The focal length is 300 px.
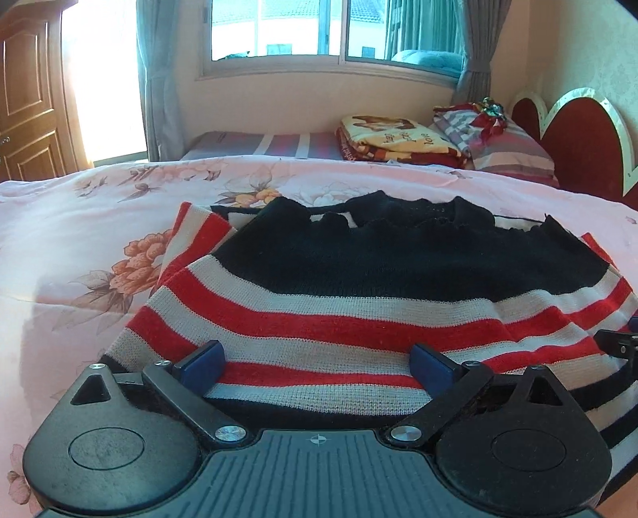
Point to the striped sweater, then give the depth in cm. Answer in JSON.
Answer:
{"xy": [358, 287], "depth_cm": 18.4}

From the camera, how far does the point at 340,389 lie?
0.121 meters

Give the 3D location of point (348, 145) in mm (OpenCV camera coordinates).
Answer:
(131, -508, 1272)

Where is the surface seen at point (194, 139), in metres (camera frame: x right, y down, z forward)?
(-0.777, -0.758, 1.656)

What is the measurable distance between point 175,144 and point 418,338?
1854mm

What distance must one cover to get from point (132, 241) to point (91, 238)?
0.061 m

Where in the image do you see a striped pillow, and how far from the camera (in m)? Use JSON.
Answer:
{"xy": [507, 152], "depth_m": 1.030}

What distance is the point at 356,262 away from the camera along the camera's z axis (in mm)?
207

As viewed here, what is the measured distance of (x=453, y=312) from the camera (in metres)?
0.162

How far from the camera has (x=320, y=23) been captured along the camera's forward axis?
1.449 m

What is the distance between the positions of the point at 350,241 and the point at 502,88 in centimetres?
198.9

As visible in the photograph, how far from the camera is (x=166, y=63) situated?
129.6 cm

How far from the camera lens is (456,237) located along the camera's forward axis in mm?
246

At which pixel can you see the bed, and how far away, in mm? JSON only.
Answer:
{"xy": [98, 222], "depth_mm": 273}

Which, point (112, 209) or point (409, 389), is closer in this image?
point (409, 389)

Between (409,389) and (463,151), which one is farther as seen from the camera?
(463,151)

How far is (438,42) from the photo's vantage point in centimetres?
190.7

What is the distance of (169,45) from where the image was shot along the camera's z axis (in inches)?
48.89

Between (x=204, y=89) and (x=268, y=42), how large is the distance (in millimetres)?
511

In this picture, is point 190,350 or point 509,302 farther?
point 509,302
